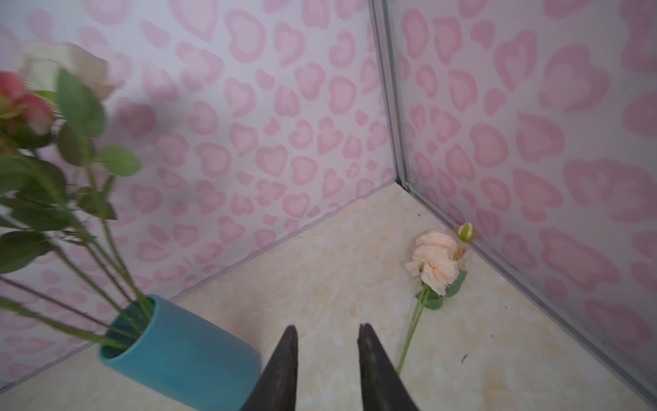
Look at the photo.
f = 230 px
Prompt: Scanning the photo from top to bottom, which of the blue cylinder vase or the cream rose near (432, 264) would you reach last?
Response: the blue cylinder vase

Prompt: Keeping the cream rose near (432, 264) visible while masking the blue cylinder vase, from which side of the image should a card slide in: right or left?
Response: left

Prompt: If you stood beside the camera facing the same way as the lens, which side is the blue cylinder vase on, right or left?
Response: left

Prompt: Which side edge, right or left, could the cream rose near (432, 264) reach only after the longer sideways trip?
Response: left

